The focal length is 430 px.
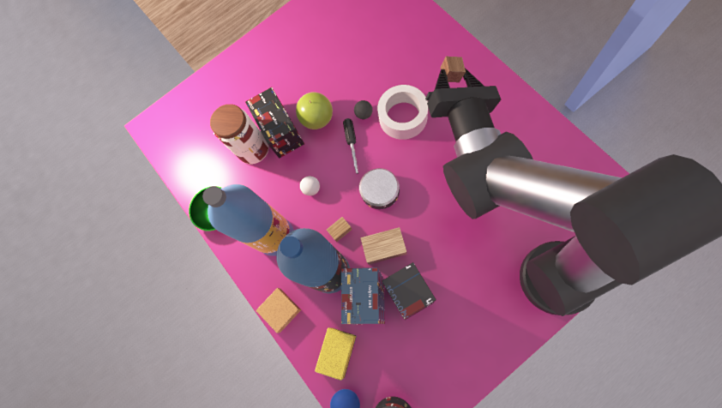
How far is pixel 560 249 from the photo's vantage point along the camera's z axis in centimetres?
75.6

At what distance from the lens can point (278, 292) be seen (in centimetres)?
89.2

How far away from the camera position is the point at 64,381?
5.888 feet

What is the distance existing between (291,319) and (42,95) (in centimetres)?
212.4

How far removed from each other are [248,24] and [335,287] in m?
1.46

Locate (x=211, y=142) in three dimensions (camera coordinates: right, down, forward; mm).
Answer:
(-356, -146, 1034)

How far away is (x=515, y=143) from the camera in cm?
69.6

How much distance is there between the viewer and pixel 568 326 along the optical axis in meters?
1.63

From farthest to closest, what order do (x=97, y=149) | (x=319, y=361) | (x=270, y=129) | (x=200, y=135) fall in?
1. (x=97, y=149)
2. (x=200, y=135)
3. (x=270, y=129)
4. (x=319, y=361)

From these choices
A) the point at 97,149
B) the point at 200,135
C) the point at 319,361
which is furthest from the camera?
the point at 97,149

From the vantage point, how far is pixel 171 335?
5.891 feet

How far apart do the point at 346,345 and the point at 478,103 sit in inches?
20.17

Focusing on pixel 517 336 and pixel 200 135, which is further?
pixel 200 135

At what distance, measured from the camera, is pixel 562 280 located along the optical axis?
717mm

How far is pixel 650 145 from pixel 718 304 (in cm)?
65.0

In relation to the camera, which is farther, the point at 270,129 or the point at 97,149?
the point at 97,149

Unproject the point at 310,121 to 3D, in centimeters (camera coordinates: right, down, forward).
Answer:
(-11.0, -18.2, 95.4)

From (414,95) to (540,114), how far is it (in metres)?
0.28

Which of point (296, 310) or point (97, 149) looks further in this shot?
point (97, 149)

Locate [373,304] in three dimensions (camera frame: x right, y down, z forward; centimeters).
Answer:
(2.1, 16.8, 72.4)

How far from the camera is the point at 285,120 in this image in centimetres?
93.2

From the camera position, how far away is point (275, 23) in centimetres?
110.5

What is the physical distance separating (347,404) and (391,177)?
449mm
